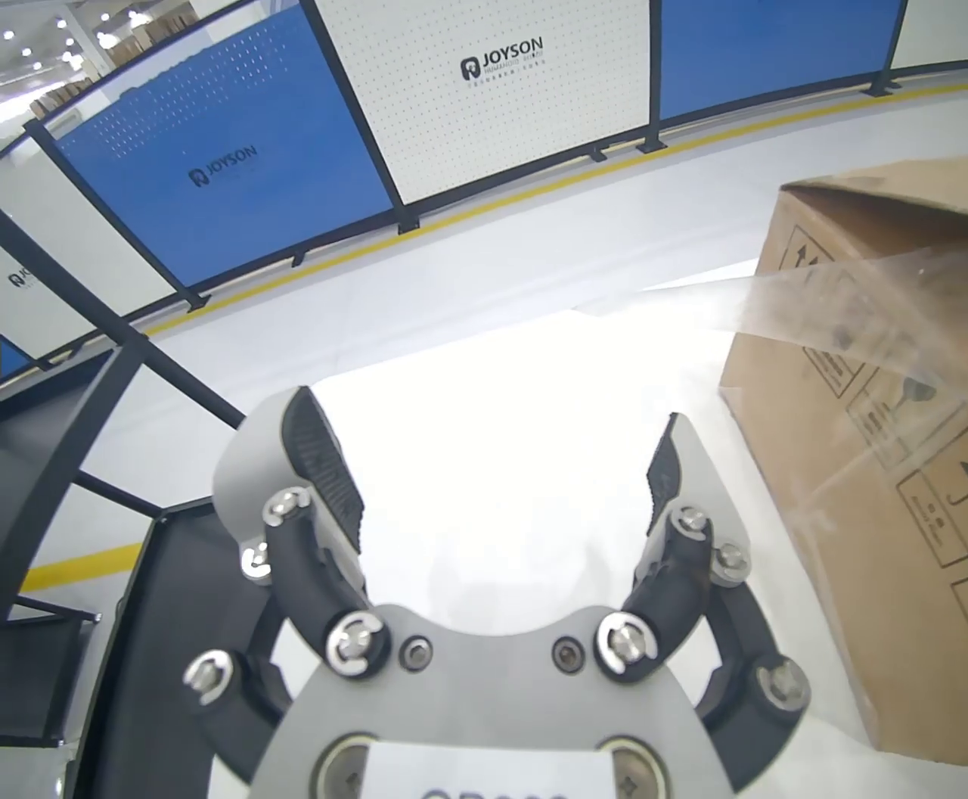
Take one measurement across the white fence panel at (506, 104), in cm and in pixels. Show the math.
Physical size: about 151.3 cm
Endpoints: (356, 104), (649, 104)
Size in pixels = 649 - 356 = 293 px
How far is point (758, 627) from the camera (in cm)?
7.3
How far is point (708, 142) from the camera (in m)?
1.889
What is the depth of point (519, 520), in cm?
27.2
